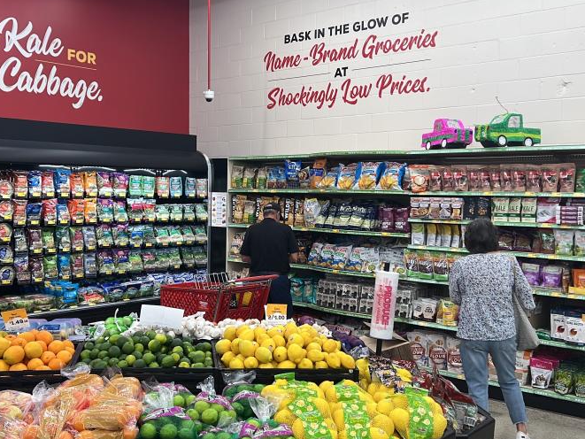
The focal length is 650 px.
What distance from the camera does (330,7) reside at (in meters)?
7.42

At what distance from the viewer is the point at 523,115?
237 inches

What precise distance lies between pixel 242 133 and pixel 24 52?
2694 mm

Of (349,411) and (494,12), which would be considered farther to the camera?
(494,12)

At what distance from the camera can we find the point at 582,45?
571 cm

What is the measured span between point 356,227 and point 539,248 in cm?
176

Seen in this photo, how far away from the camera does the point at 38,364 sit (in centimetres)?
302

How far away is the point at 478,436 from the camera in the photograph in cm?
290

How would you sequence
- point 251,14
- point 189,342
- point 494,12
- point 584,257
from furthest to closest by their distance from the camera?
point 251,14, point 494,12, point 584,257, point 189,342

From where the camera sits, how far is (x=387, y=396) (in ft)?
9.29

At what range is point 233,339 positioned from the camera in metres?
3.50

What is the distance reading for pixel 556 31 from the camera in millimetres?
5842

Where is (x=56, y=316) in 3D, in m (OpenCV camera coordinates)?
(-2.27, 0.93, 6.22)

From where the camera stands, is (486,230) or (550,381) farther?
(550,381)

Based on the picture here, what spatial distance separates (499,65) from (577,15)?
2.49ft

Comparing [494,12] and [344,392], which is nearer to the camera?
[344,392]

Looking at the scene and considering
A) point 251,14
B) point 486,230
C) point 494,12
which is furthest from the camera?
point 251,14

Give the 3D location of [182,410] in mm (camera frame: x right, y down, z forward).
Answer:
(-418, 725, 2474)

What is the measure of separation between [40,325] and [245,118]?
4.78 m

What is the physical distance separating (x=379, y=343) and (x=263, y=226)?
1.79 meters

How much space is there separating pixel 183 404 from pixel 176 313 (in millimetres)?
1072

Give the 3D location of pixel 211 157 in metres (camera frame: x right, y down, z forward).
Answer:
(-1.00, -0.76, 8.05)

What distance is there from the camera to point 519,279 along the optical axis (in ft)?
14.6
